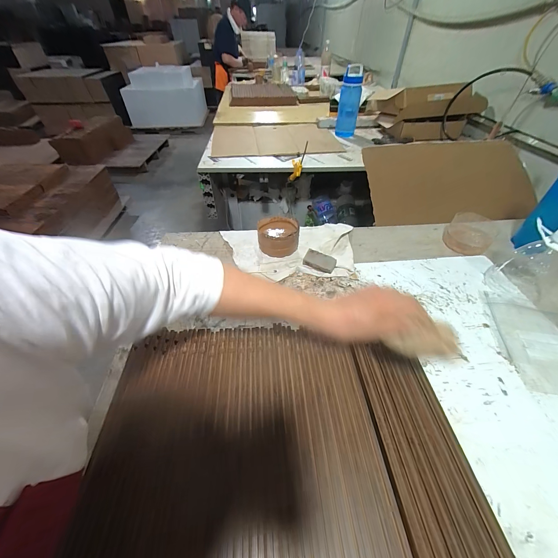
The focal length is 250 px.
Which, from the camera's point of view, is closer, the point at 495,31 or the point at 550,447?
the point at 550,447

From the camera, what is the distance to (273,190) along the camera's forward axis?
1547 mm

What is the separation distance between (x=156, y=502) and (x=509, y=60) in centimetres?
173.1

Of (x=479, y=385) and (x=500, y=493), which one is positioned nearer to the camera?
(x=500, y=493)

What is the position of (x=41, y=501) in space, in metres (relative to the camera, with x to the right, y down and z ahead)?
(-0.181, 0.169, 0.188)

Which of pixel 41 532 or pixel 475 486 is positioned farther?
pixel 475 486

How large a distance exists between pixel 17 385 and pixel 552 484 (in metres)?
0.59

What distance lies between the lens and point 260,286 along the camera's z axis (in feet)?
1.04

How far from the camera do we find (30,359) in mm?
184

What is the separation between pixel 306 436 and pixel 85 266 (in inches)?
12.00

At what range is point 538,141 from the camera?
101.2 centimetres

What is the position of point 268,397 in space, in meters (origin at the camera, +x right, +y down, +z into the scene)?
(-0.014, 0.165, 0.346)

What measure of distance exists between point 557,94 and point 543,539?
128.3 cm

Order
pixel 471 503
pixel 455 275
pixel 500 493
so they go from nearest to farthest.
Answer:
pixel 471 503 → pixel 500 493 → pixel 455 275

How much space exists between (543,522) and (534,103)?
135.3cm

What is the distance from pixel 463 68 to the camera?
45.54 inches

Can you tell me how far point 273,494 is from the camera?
27.3 centimetres

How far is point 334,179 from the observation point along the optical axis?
1.57 meters

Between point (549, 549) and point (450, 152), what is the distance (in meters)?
1.00

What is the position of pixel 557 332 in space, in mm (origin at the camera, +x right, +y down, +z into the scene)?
(527, 102, 468)

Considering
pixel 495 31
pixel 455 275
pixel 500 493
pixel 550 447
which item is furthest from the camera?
pixel 495 31

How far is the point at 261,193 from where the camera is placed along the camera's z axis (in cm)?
156.6

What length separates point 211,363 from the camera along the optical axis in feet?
1.24
